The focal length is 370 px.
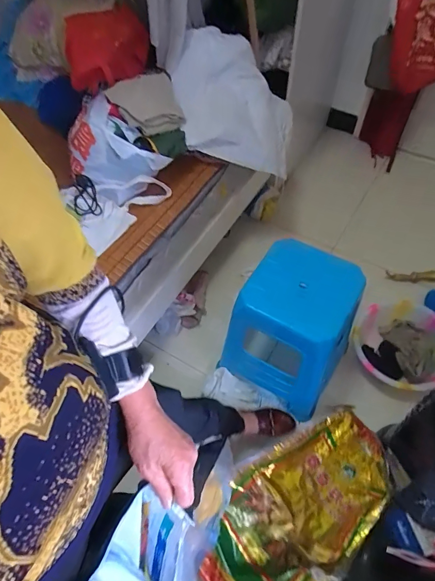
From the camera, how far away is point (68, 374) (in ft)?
0.90

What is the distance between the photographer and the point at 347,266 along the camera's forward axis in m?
1.05

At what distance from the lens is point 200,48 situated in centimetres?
139.0

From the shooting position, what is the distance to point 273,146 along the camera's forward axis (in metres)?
1.46

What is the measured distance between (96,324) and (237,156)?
109.5 centimetres

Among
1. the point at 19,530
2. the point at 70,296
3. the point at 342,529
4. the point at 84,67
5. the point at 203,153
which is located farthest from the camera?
the point at 84,67

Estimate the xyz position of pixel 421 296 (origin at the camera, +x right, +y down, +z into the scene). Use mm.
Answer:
(847, 31, 1590)

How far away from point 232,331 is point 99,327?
0.78m

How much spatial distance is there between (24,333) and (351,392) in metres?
1.31

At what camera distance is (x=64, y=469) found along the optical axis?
267 millimetres

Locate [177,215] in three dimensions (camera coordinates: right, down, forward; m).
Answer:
(-0.131, -0.238, 1.239)

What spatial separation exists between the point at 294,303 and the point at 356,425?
50.4 cm

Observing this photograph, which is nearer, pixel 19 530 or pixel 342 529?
pixel 19 530

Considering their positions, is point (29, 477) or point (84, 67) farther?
point (84, 67)

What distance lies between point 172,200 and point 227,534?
1053 millimetres

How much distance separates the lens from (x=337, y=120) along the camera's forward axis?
2.40 m

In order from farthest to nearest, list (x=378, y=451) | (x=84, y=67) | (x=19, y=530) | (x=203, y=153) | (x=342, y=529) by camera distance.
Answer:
1. (x=84, y=67)
2. (x=203, y=153)
3. (x=378, y=451)
4. (x=342, y=529)
5. (x=19, y=530)

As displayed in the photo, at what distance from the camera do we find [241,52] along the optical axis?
1390 millimetres

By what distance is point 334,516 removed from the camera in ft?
3.57

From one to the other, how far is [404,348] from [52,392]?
1394 millimetres

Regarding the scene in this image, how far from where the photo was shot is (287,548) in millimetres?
994

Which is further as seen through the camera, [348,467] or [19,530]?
[348,467]

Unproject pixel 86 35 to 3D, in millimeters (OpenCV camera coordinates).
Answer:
(-491, -942, 1486)
